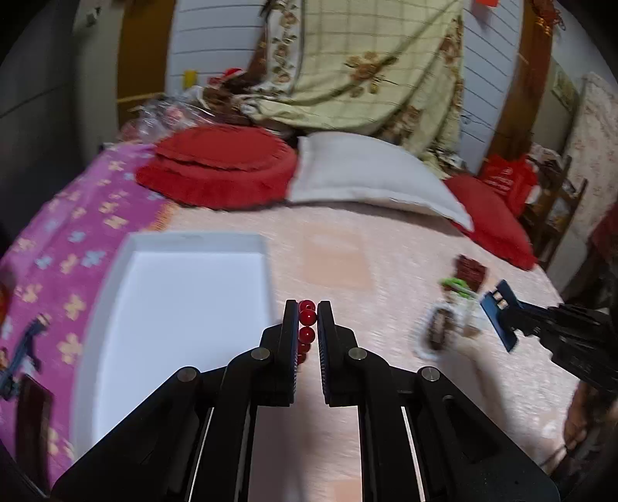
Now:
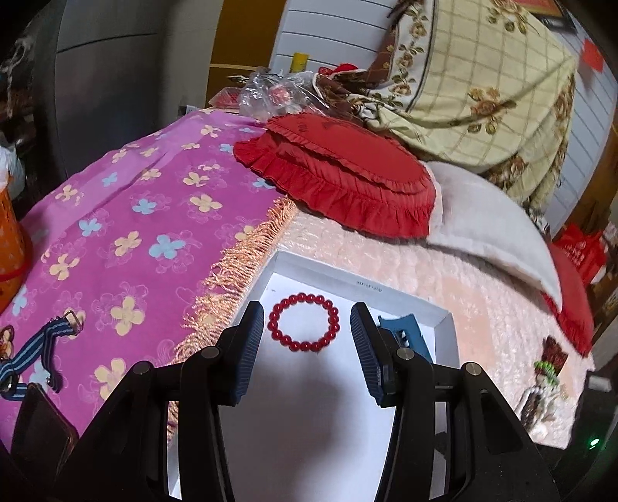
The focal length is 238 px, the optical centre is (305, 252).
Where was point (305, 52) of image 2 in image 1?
[193, 69]
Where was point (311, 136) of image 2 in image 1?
[181, 149]
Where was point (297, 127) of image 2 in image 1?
[173, 145]
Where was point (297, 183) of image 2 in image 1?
[174, 188]
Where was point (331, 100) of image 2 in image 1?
[217, 107]
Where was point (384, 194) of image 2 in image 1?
[238, 175]
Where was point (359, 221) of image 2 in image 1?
[222, 202]
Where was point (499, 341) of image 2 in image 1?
[383, 268]
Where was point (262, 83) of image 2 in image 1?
[156, 111]
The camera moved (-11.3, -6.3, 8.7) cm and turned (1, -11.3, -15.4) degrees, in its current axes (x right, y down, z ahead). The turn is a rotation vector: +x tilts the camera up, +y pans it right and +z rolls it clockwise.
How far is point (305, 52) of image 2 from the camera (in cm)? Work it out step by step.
Same point in image 1: (193, 69)
Lens distortion: too large to triangulate
Depth by eye ~ 75.4 cm
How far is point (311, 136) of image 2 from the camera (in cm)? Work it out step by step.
Same point in image 1: (181, 149)
Lens distortion: too large to triangulate
Depth by eye ~ 34.7 cm
